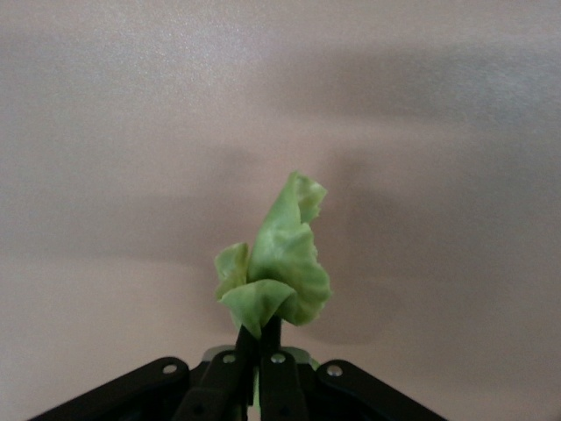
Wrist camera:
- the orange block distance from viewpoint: not in the image
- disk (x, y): not in this picture
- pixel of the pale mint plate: pale mint plate not visible
